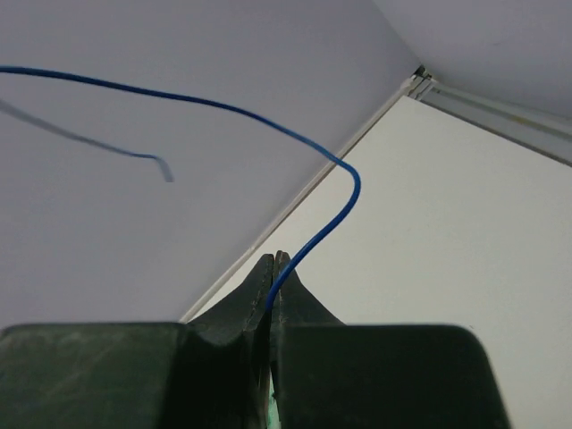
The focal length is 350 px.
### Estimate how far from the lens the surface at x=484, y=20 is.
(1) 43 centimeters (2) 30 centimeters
1

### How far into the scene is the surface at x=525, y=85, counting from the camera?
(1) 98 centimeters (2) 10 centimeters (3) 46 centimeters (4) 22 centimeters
3

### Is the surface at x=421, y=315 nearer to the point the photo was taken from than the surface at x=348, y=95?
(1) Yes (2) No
1

